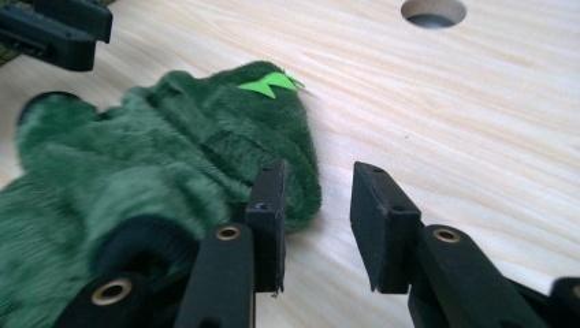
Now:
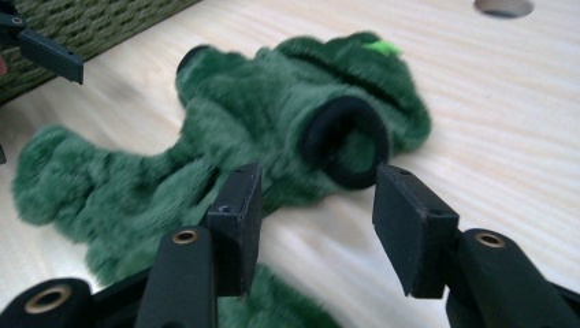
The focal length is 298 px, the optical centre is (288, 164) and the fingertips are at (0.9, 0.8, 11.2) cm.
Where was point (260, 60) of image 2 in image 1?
[112, 114]
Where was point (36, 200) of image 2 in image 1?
out of view
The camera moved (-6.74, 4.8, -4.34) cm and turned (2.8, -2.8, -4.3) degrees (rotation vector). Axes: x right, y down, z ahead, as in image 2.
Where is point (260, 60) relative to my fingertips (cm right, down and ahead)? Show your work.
Match in image 1: (112, 114)
Lens distortion: small
Corrected for the turn = (112, 114) rotated by (-2.8, 2.8, 4.3) degrees = (136, 118)
Parallax in x = 136 - 260 = -124 px
Pixels from centre = 136 - 288 = -152 px
Depth = (focal length × move right - pixels from centre × move ahead) / parallax = (298 × (-6.74) - (-152) × (-4.34)) / (-124) = (-2008.52 - 659.68) / (-124) = -2668.2 / (-124) = 21.5 cm
Right of the camera = (x - centre x) × depth / focal length = (260 - 288) × 21.5 / 298 = -2.0 cm
Down from the camera = (y - centre y) × depth / focal length = (60 - 164) × 21.5 / 298 = -7.5 cm
From the fingertips = (right, down, depth) - fingertips = (-2.0, -7.5, 21.5) - (0.9, 0.8, 11.2) = (-2.9, -8.3, 10.3) cm
Between the fingers? no
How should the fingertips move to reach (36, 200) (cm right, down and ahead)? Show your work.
Match in image 1: out of view, so can't triangulate
Depth by eye ≈ 16.7 cm
Right of the camera ≈ -14.3 cm
Down from the camera ≈ 2.0 cm
From the fingertips = (right, down, depth) - fingertips = (-14.3, 2.0, 16.7) - (0.9, 0.8, 11.2) = (-15.2, 1.2, 5.5) cm
Between the fingers? no
